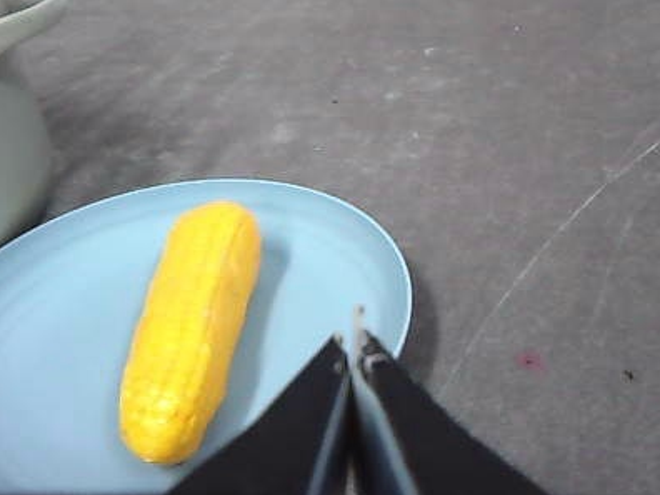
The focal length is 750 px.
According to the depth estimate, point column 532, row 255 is 35.3 centimetres from the camera.
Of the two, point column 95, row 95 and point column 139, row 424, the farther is point column 95, row 95.
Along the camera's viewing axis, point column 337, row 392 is 10.6 centimetres out.
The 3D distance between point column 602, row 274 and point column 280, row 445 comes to 27.7 centimetres.
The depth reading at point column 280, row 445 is 9.1 centimetres.
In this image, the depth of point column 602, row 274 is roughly 33.6 centimetres.
